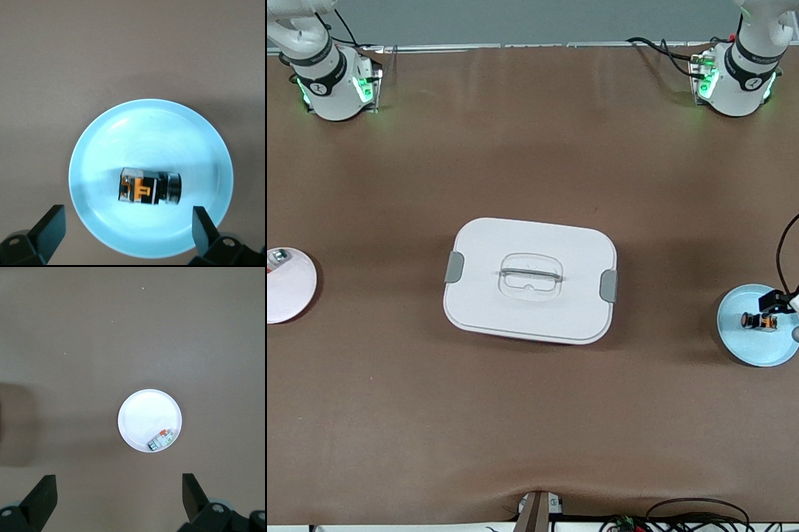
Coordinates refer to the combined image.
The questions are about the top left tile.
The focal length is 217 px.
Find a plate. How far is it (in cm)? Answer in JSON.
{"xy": [146, 131], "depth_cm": 25.0}
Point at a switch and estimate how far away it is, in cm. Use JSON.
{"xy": [149, 187], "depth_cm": 22.7}
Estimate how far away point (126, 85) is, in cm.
25.1
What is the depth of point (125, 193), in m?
0.227
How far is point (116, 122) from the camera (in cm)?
24.5
